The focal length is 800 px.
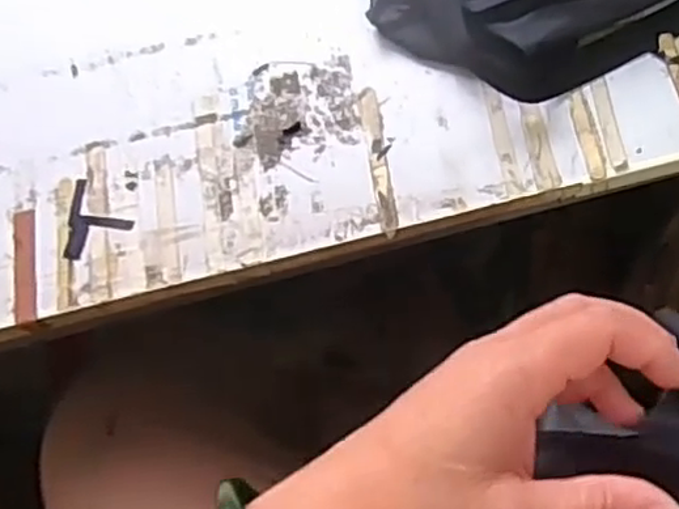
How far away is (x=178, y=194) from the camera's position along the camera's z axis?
18.68 inches

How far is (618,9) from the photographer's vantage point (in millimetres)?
421

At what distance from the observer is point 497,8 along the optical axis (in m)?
0.42

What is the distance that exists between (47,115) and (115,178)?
5.8cm

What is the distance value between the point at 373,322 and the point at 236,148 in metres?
0.43

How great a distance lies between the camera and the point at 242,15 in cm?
50.1

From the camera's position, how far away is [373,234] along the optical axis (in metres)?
0.44

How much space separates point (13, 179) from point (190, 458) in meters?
0.21

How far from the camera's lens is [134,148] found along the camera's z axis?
0.49m

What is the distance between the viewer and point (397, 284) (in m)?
0.88

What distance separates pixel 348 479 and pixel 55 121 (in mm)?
319

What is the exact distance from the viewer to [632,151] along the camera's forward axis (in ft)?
1.36

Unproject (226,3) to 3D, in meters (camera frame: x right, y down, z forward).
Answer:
(-0.065, -0.153, 0.505)

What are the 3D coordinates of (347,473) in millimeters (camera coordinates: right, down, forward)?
(5, 67, 269)

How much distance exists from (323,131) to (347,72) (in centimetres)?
3.8

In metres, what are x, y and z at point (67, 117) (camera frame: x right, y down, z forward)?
(-0.145, -0.080, 0.503)

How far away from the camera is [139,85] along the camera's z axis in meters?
0.50
